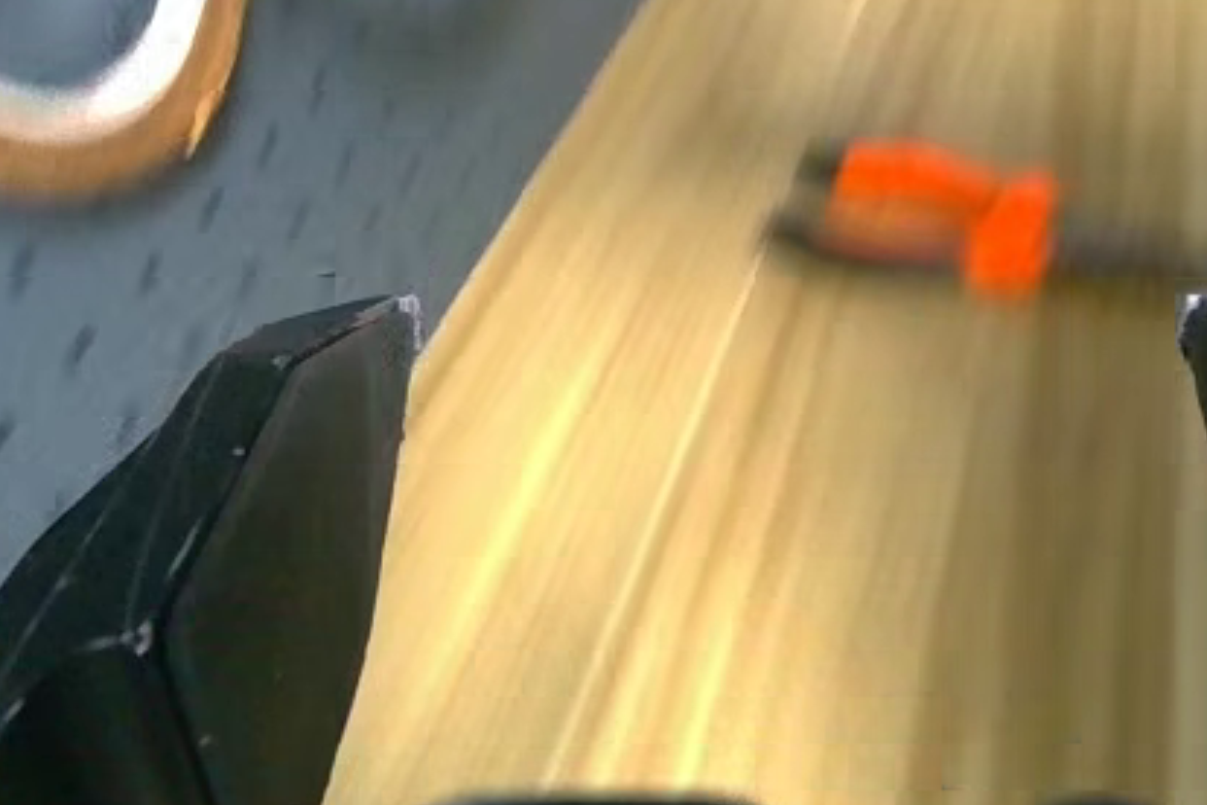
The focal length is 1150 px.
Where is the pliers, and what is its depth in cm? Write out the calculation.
Position in the image: (919, 208)
Edges: (798, 184), (1198, 276)
Span in pixels = √((1198 - 798)² + (276 - 184)²) = 410 px
Physical span ≈ 13.3 cm
Depth = focal length × physical span / span in pixels = 1150 × 13.3 / 410 = 37.3 cm
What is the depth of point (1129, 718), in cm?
26.0
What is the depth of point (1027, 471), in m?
0.310
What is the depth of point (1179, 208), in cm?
37.3
